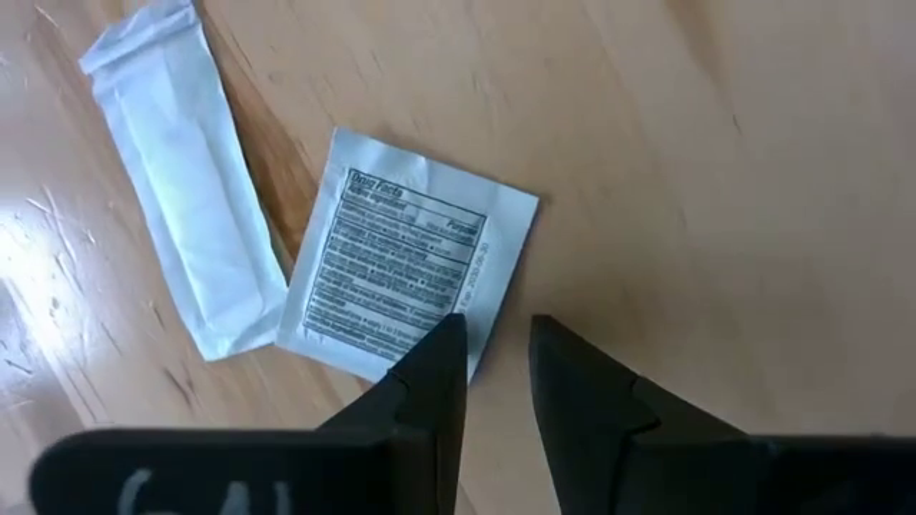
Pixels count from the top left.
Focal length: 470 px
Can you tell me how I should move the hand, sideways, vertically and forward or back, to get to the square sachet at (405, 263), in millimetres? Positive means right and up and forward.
[-23, 17, 7]
